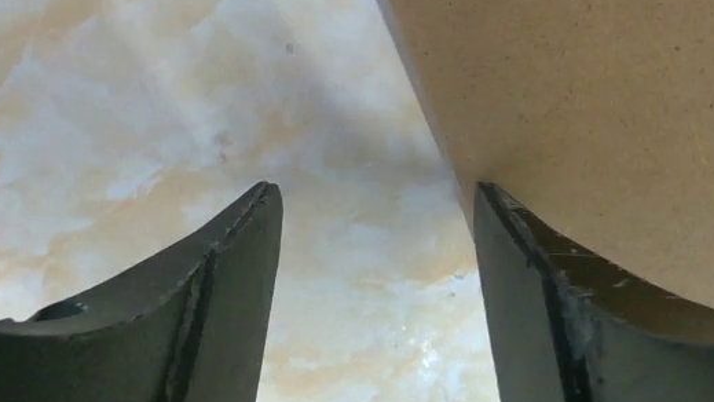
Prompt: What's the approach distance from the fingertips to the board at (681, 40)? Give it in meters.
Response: The board at (681, 40): 0.024 m.

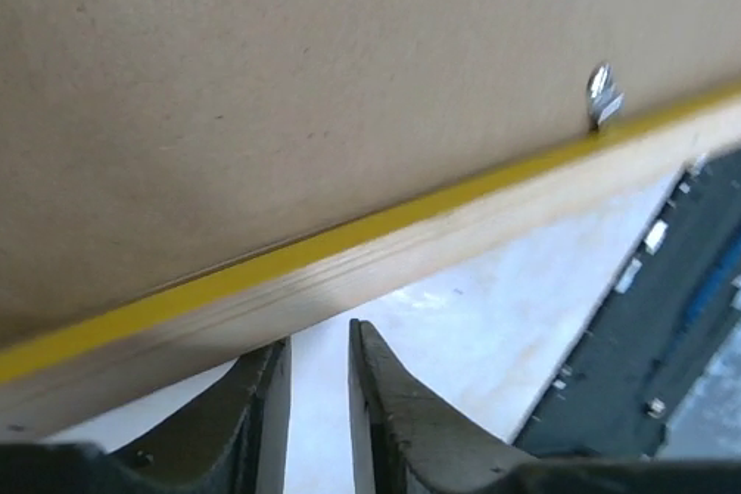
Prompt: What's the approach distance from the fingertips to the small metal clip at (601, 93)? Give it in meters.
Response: The small metal clip at (601, 93): 0.060 m.

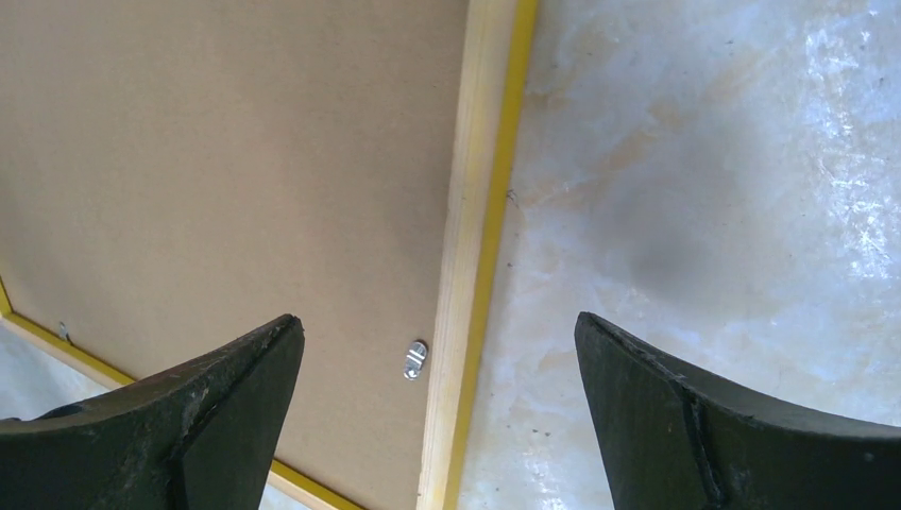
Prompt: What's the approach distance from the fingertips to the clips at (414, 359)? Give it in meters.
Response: The clips at (414, 359): 0.025 m.

